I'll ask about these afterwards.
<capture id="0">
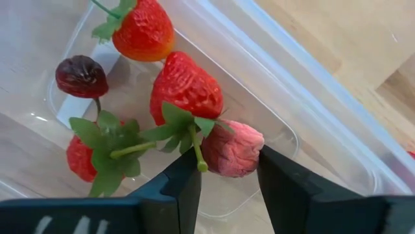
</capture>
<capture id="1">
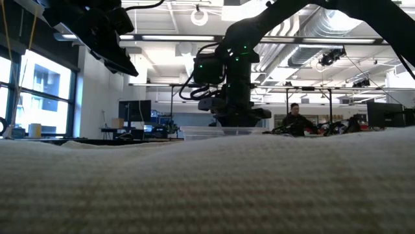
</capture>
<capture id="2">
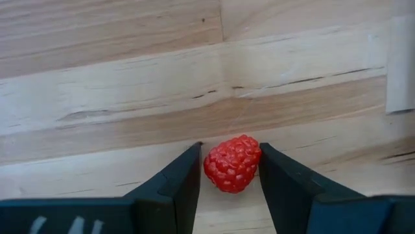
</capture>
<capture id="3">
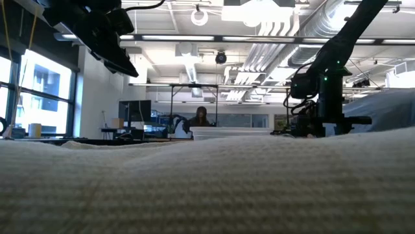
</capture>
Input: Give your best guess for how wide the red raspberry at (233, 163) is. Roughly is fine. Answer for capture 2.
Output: 0.03 m
